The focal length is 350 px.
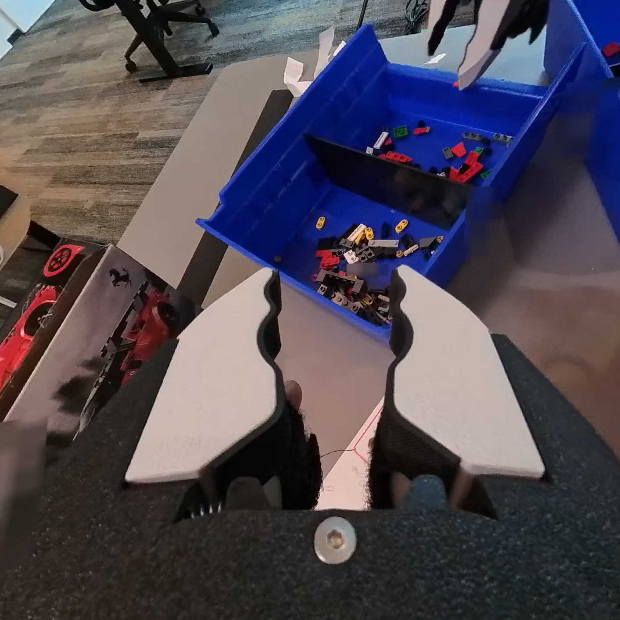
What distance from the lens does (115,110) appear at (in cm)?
231.3

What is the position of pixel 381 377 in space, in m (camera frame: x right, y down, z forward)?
(0.065, 0.059, 0.310)

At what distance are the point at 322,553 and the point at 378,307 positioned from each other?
29.1 centimetres

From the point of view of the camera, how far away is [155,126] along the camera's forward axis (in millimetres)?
2054

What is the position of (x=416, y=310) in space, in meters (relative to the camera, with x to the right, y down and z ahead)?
(0.031, 0.000, 0.100)

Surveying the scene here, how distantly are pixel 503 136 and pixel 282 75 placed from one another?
1.279 ft

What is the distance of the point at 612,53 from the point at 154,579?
57.2cm

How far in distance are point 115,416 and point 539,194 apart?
1.268 ft

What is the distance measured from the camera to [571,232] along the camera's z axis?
11.75 inches

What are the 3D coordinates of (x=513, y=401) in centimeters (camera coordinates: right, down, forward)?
(4.3, 1.9, 7.2)

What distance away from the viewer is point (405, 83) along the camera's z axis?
1.275ft

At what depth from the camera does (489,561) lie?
0.047 meters

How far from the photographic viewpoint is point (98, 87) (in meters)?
2.540

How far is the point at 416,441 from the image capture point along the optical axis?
6.8cm

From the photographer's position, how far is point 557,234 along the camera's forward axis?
0.301m

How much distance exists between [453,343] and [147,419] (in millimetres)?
72

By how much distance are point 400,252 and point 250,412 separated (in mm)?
301

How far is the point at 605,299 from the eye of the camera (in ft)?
0.876
